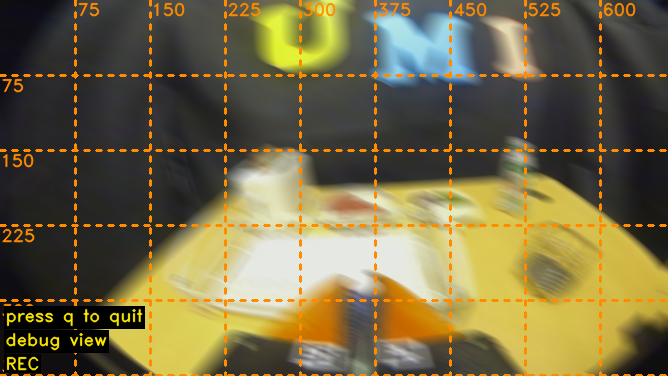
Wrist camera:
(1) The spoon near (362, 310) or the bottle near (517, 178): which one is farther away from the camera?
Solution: the bottle
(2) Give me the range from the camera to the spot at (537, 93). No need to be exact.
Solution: ~660mm
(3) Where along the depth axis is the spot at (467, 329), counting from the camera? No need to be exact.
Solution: ~244mm
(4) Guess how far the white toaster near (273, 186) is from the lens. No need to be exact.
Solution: ~510mm
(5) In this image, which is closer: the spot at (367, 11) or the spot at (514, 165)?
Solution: the spot at (514, 165)
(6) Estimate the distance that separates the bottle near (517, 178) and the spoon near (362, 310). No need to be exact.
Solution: ~524mm
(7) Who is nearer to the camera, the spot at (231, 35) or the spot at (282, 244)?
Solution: the spot at (282, 244)
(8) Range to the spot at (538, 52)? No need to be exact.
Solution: ~596mm
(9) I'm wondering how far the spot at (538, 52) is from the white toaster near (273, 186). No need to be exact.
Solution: ~1141mm
